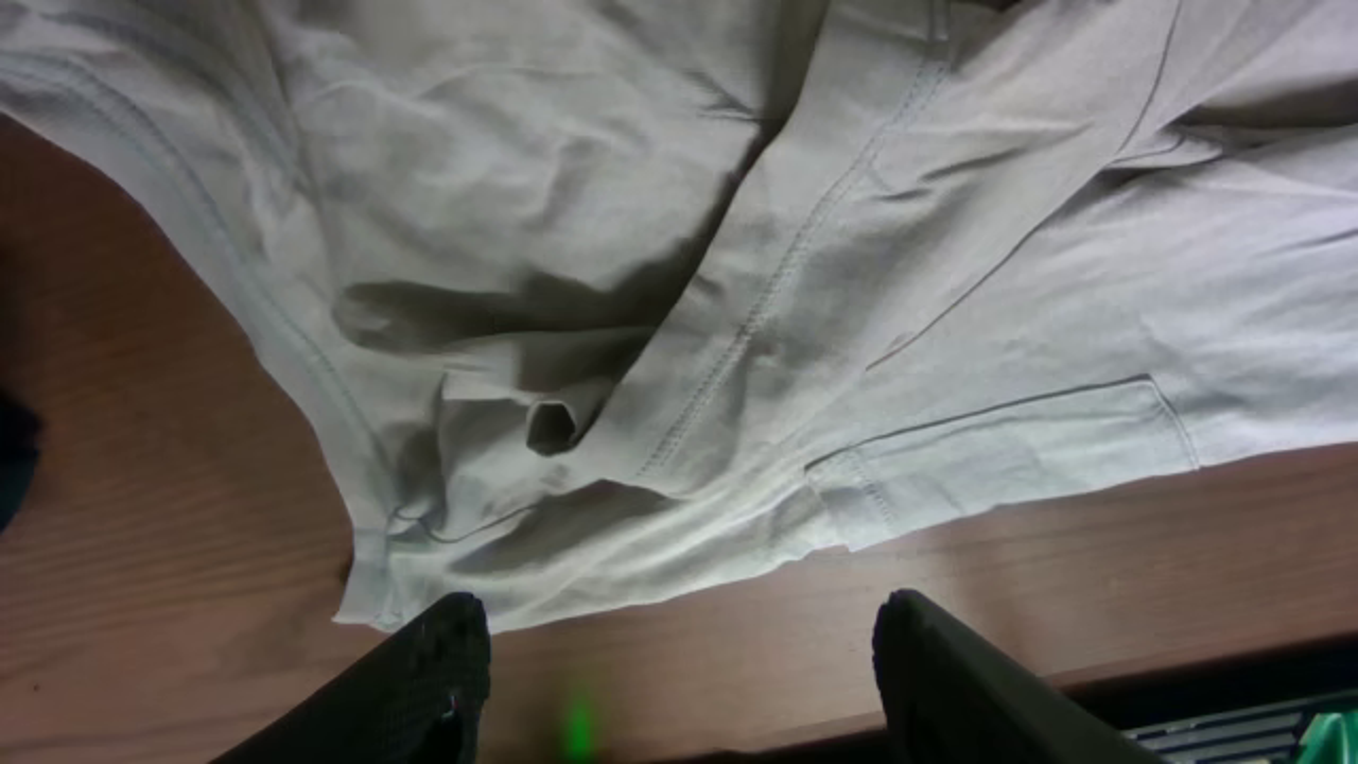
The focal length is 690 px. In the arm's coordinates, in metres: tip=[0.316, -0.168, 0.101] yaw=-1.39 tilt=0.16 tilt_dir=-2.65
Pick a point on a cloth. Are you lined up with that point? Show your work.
Cloth: pixel (733, 285)
Going straight down, the gripper lands at: (662, 276)
Error right in the picture ≈ 0.018 m
Error up in the picture ≈ 0.001 m
Picture right, in the arm's axes = (cos(yaw), sin(yaw)) = (cos(-1.39), sin(-1.39)) = (0.180, -0.984)
Picture up, in the arm's axes = (-sin(yaw), cos(yaw)) = (0.984, 0.180)
Move = error right * picture right + error up * picture up = 0.018 * (0.180, -0.984) + 0.001 * (0.984, 0.180) = (0.004, -0.018) m
New position = tip + move = (0.316, -0.168) + (0.004, -0.018) = (0.320, -0.186) m
Distance to move = sqrt(0.004^2 + (-0.018)^2) = 0.018 m
Lined up (within 0.02 m)? 0.018 < 0.02, so yes
